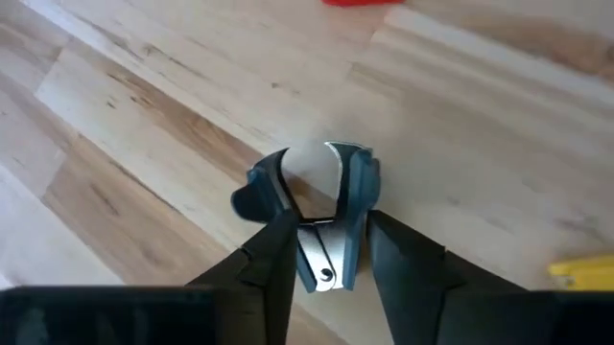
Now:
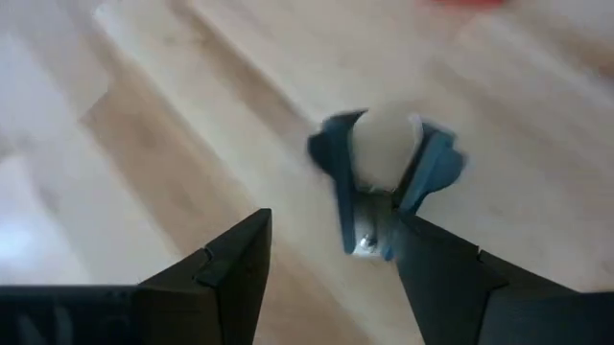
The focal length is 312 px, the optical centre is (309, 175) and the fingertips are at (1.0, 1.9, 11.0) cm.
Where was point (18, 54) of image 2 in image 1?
out of view
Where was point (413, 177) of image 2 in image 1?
[347, 201]
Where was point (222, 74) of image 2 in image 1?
[163, 125]
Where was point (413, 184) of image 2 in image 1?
[349, 207]
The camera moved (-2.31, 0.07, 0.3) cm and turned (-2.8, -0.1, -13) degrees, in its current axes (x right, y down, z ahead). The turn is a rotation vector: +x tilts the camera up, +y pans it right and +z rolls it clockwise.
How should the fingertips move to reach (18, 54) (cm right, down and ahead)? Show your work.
Same point in image 1: out of view, so can't triangulate
Depth ~ 19.1 cm
Right of the camera ~ -18.0 cm
Down from the camera ~ -7.5 cm
From the fingertips = (right, down, depth) - fingertips = (-18.0, -7.5, 19.1) - (1.0, 1.9, 11.0) = (-19.0, -9.4, 8.1) cm
Between the fingers? no
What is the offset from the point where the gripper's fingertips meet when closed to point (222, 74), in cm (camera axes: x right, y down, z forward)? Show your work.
Same point in image 1: (163, 125)
Lens distortion: small
Without the rotation = (163, 125) rotated by (2.8, 0.1, 13) degrees = (179, 77)
Shift in x = 179 - 222 = -43 px
Pixels from centre = 179 - 309 = -130 px
Depth = (focal length * move right - pixels from centre * move ahead) / shift = (312 * (-2.31) - (-130) * 0.3) / (-43) = (-720.72 - (-39)) / (-43) = -681.72 / (-43) = 15.9 cm
Right of the camera = (x - centre x) * depth / focal length = (222 - 309) * 15.9 / 312 = -4.4 cm
Down from the camera = (y - centre y) * depth / focal length = (74 - 175) * 15.9 / 312 = -5.1 cm
From the fingertips = (right, down, depth) - fingertips = (-4.4, -5.1, 15.9) - (1.0, 1.9, 11.0) = (-5.4, -7.0, 4.9) cm
Between the fingers? no
